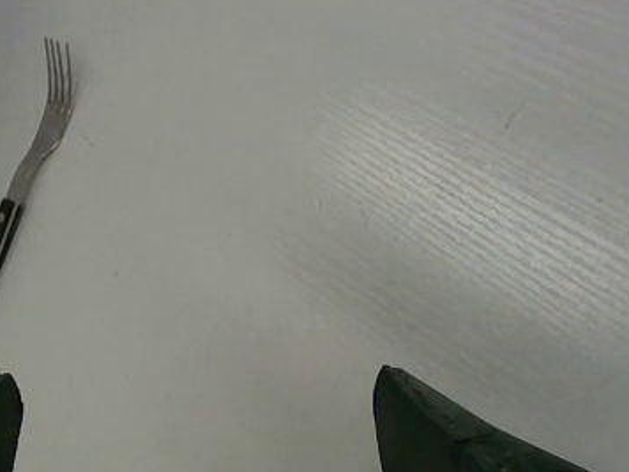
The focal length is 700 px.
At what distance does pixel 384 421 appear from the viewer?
0.472 feet

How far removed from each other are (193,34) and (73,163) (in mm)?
102

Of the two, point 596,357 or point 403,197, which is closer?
point 596,357

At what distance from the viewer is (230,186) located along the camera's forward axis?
0.335m

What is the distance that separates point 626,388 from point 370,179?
0.124m

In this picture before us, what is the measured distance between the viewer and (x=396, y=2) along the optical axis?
308mm

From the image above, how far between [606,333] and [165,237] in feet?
0.672

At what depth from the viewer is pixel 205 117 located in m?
0.351

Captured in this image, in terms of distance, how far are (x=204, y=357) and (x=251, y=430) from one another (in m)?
0.043

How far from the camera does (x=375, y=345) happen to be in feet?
0.933

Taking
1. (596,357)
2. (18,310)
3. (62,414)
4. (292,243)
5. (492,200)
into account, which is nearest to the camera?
(596,357)

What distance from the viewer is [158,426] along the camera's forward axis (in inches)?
13.00

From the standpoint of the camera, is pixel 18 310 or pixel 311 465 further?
pixel 18 310

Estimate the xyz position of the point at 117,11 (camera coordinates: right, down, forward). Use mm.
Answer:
(-113, -128, 398)

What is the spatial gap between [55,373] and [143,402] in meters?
0.069

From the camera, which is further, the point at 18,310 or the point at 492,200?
the point at 18,310

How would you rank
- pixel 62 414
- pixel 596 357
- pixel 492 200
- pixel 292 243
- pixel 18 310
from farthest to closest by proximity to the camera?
pixel 18 310
pixel 62 414
pixel 292 243
pixel 492 200
pixel 596 357

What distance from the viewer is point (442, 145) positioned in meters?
0.287

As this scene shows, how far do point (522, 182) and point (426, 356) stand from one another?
73 mm

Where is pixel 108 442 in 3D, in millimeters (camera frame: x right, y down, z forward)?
(-106, 107, 344)

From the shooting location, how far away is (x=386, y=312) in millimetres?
285

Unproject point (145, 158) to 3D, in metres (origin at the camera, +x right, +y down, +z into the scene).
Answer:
(-0.090, -0.041, 0.367)

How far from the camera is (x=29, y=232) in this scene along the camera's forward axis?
40.4cm
